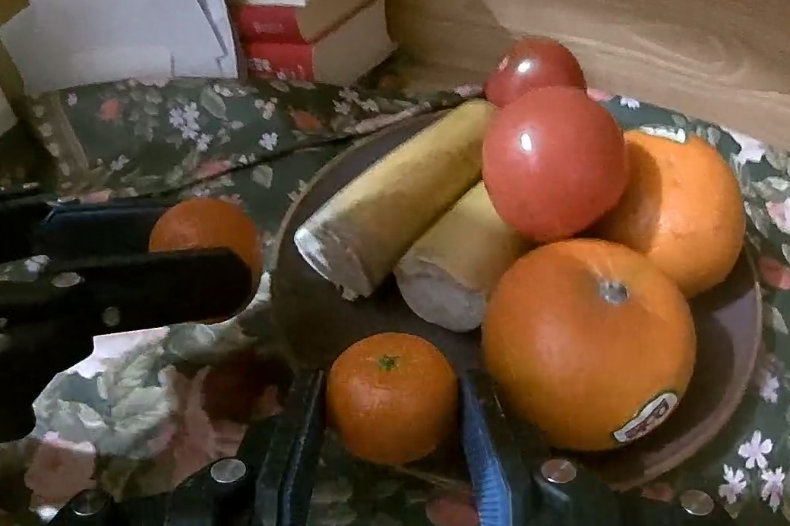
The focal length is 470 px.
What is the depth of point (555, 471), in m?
0.07
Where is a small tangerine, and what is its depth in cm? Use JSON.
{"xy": [393, 398], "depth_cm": 10.3}
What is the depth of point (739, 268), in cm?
15.1
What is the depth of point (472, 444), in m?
0.10
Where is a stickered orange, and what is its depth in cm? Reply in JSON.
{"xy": [587, 343], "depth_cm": 10.4}
